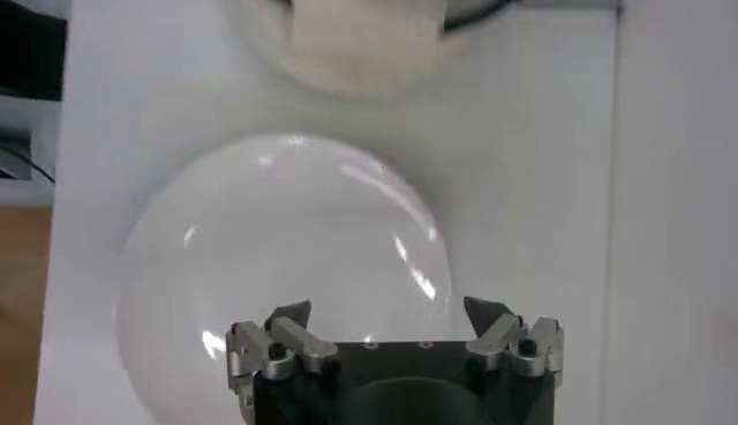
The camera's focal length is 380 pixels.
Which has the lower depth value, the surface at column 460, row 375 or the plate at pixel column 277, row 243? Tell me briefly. It looks like the surface at column 460, row 375 is nearer.
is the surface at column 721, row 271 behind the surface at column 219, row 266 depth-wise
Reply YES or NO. YES.
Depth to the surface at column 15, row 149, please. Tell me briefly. The depth is 0.792m.
